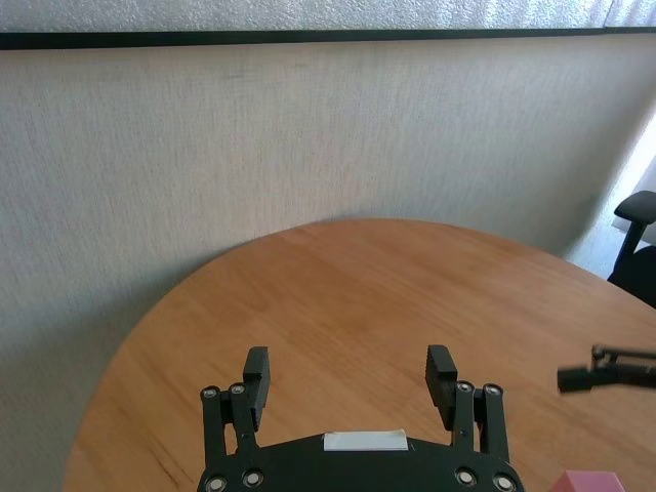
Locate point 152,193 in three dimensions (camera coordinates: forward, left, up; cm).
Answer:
(42.8, 18.3, 6.1)

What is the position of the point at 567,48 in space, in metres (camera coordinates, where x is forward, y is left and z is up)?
(0.707, -0.433, 0.358)

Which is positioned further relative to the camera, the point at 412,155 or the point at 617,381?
the point at 412,155

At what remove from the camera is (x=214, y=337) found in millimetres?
389

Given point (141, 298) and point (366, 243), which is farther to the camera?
point (366, 243)

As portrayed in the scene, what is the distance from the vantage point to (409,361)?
0.377 m

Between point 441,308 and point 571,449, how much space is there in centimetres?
17.2

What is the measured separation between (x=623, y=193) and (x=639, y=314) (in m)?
1.040

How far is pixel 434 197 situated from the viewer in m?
0.710

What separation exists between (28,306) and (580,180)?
1.169 metres

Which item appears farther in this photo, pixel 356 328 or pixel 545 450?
pixel 356 328

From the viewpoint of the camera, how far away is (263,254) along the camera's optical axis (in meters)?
0.508

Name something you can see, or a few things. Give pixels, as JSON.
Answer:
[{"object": "pink block", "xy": [589, 482]}]

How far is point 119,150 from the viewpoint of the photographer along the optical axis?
0.388 meters

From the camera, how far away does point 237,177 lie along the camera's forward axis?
47.6 cm

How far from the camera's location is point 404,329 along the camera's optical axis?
1.348 feet

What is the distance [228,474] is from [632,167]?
1477 millimetres

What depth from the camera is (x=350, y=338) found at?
1.304 feet
